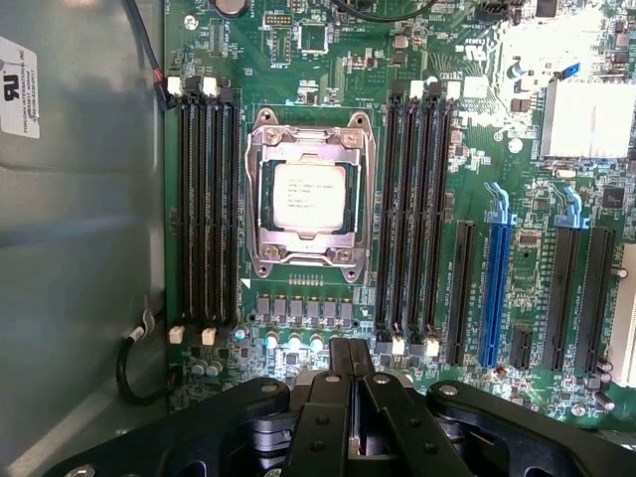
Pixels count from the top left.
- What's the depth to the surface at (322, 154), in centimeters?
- 23.2 cm
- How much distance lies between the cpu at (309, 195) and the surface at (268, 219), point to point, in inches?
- 1.2 in
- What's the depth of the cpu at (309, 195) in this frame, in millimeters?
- 235 mm
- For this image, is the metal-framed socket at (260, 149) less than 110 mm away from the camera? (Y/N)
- N
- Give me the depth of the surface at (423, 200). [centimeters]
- 23.4 cm
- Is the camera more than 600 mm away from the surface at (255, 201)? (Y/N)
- N
